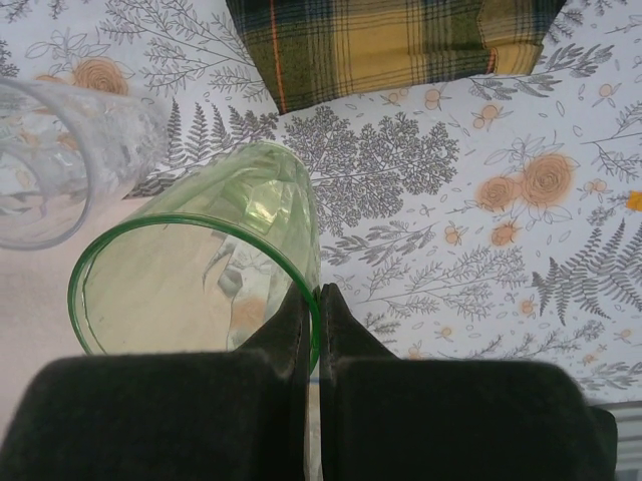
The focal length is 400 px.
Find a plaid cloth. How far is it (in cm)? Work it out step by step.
Pixel: (317, 50)
Endpoints: (252, 56), (538, 56)
Span in the image = 538 - 252 = 286 px
Real span ~ 17.9 cm
Depth = focal length * real span / span in the image = 400 * 17.9 / 286 = 25.0 cm
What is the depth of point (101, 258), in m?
0.132
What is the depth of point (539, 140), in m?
0.317
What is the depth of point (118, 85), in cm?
30.0
